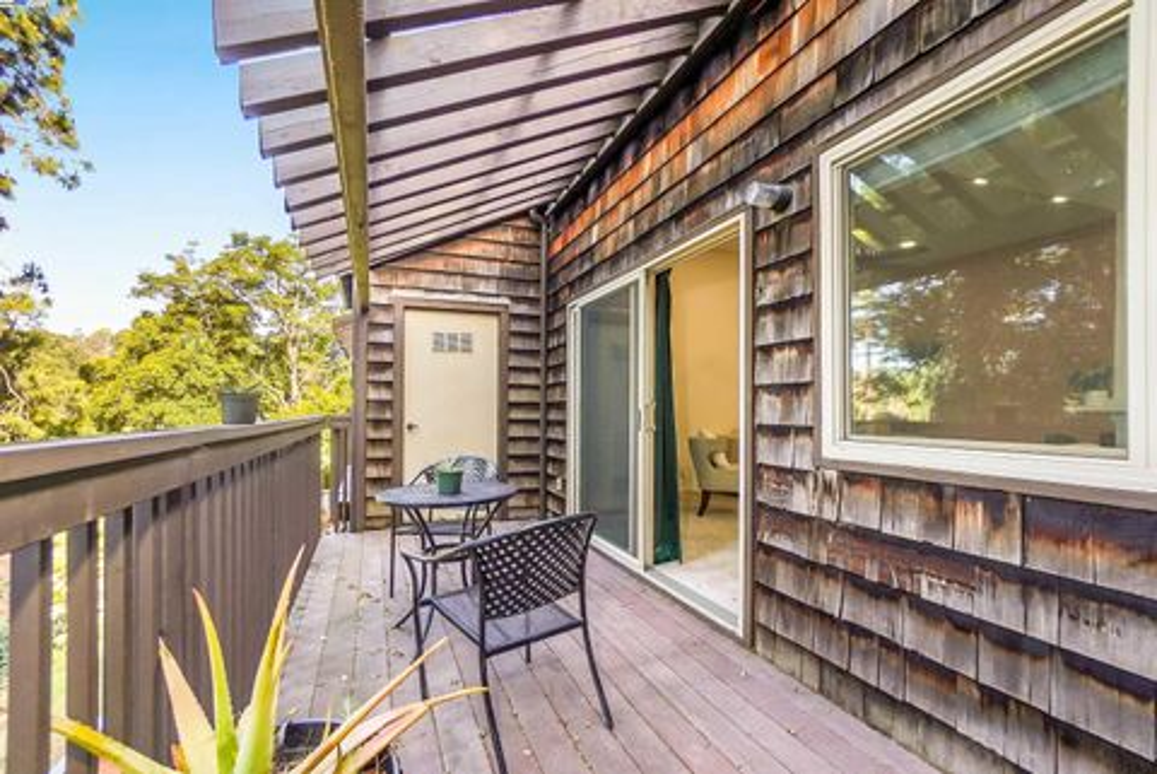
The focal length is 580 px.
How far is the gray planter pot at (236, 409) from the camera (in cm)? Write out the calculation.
Edge pixels: (220, 407), (258, 407)
True span: about 15.6 cm
Span in pixels = 258 - 220 = 38 px
Distance from the camera = focal length * true span / span in pixels = 580 * 15.6 / 38 = 238.1 cm
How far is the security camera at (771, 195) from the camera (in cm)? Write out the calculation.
Edge pixels: (742, 195), (793, 199)
True span: about 21.5 cm
Span in pixels = sqrt((793 - 742)^2 + (199 - 195)^2) = 51 px
Distance from the camera = focal length * true span / span in pixels = 580 * 21.5 / 51 = 244.5 cm
